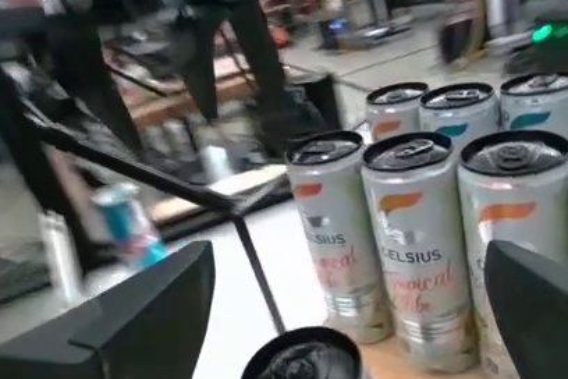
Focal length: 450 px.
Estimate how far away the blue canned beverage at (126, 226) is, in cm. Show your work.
True size ≈ 4.8 cm
Edge pixels: (110, 235), (146, 217)
Size in the image = √((146 − 110)² + (235 − 217)²) = 40 px
Distance = focal length × true size ÷ size in the image = 450 × 4.8 ÷ 40 = 54.0 cm
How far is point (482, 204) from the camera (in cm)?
22.4
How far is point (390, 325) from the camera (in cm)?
34.2
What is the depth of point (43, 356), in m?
0.06
